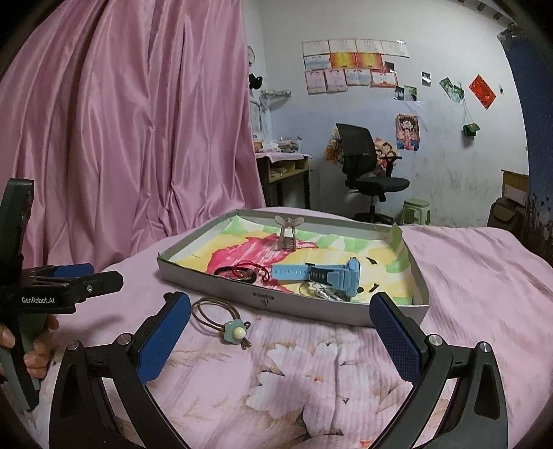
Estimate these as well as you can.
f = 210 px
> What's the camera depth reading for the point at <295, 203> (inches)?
roughly 89.0 inches
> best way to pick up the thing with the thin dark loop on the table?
Pinch its solid end gently.
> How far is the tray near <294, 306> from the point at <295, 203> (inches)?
roughly 82.4 inches
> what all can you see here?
A shallow bin with a few items in it, a small looped item on the table, black gripper parts, a pink curtain, an office chair, a green stool and papers on the wall.
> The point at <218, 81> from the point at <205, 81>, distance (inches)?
roughly 4.1 inches
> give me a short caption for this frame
A gripper's view of a cloth-covered table holding a shallow container of mixed items in a bright room.
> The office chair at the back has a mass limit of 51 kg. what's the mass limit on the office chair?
The office chair's mass limit is 51 kg.
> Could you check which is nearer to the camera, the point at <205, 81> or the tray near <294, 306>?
the tray near <294, 306>
